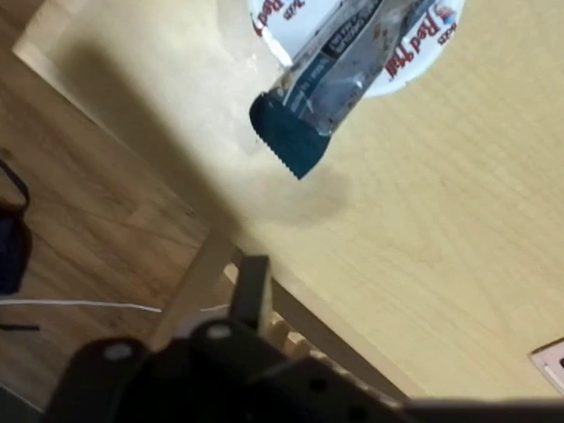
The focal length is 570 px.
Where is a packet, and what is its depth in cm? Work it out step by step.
Pixel: (298, 112)
Edges: (332, 14), (390, 57)
Span in pixels = sqrt((390 - 332)**2 + (57 - 14)**2) = 72 px
Real span ~ 3.1 cm
Distance = focal length * real span / span in pixels = 570 * 3.1 / 72 = 24.5 cm
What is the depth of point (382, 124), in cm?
37.7
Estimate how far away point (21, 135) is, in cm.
140.6
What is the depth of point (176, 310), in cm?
66.2
